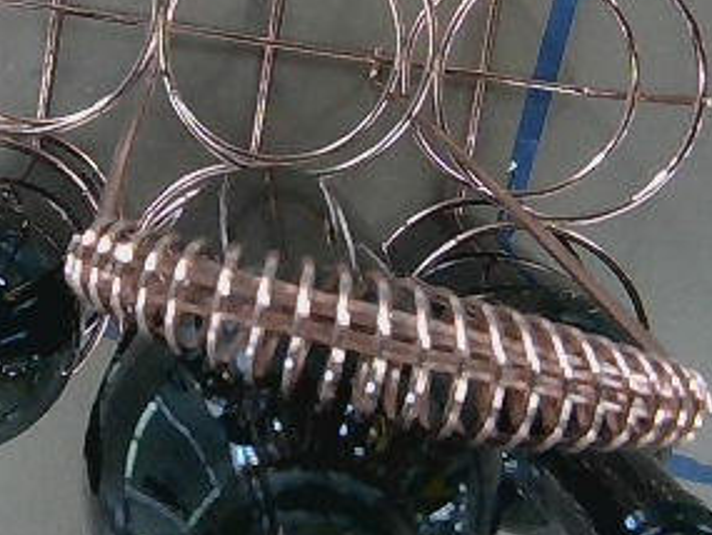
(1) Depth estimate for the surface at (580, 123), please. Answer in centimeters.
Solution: Looks like 48.6 cm.
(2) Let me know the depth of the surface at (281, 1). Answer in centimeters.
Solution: 45.8 cm or so.
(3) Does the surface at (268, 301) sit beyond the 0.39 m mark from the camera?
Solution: no
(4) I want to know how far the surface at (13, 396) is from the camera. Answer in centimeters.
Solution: Maybe 30.4 cm.
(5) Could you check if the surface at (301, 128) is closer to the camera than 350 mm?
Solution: no
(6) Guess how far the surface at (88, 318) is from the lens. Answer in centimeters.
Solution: Looks like 34.3 cm.
